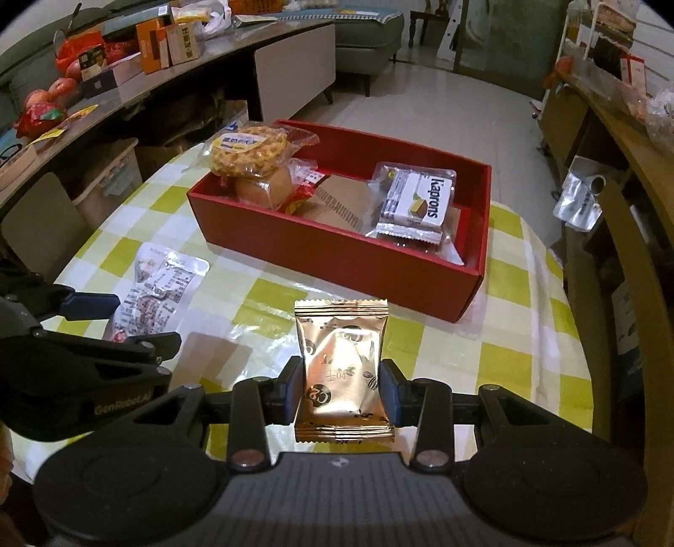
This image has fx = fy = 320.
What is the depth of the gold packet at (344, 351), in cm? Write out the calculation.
Physical span ~ 6.9 cm
Edge pixels: (344, 300), (344, 442)
Span in the image = 442 - 300 = 142 px
Depth = focal length * physical span / span in the image = 320 * 6.9 / 142 = 15.5 cm
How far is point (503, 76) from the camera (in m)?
1.623
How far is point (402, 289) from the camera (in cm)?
26.3
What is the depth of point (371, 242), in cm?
23.5
